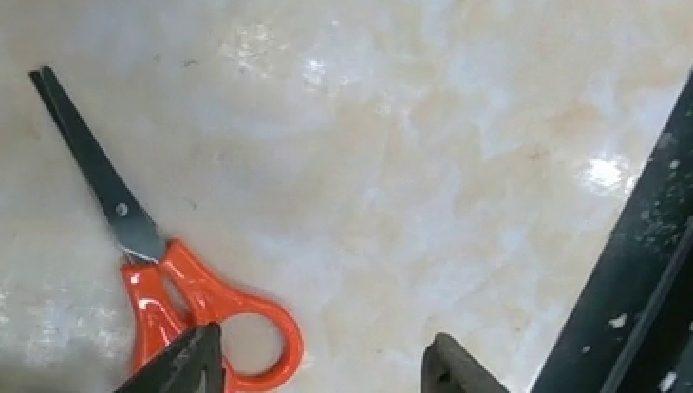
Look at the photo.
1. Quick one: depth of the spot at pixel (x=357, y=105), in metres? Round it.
Approx. 0.18 metres
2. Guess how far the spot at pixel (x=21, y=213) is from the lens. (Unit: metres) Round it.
Approx. 0.17 metres
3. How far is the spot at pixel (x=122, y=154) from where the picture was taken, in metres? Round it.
Approx. 0.17 metres
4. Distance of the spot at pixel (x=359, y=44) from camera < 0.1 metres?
Nope
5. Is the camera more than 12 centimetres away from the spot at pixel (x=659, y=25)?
Yep
